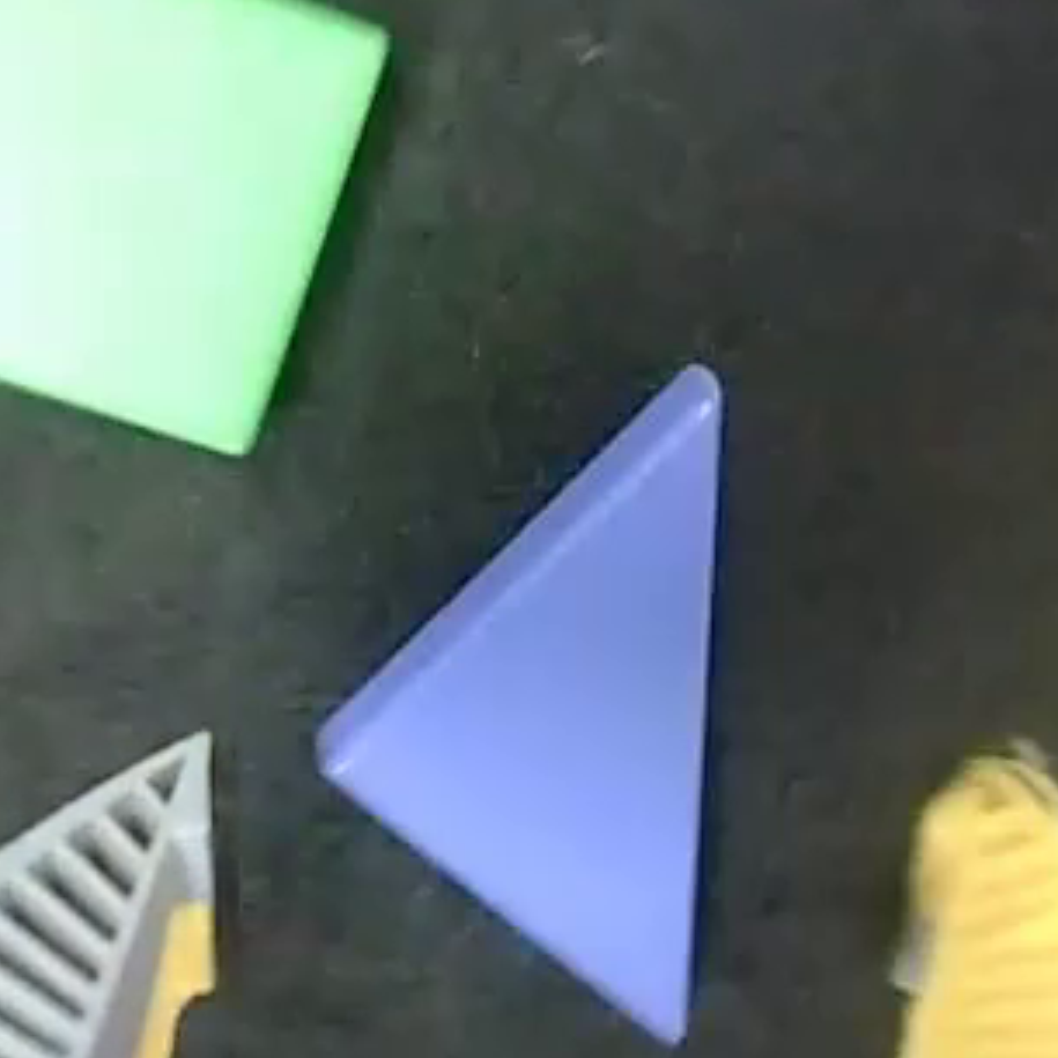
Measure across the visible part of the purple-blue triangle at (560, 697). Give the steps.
Real span ≈ 3.0 cm
Edges: (361, 687), (704, 705)
Apparent span = √((704 − 361)² + (705 − 687)²) = 343 px
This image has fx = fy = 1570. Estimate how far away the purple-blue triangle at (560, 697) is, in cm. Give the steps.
Distance from the camera = focal length × real span / apparent span = 1570 × 3.0 / 343 = 13.7 cm
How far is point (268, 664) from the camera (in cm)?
14.1
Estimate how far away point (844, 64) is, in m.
0.123
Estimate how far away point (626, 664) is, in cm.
13.6
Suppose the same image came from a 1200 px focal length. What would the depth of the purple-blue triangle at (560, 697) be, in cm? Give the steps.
Distance from the camera = focal length × real span / apparent span = 1200 × 3.0 / 343 = 10.5 cm
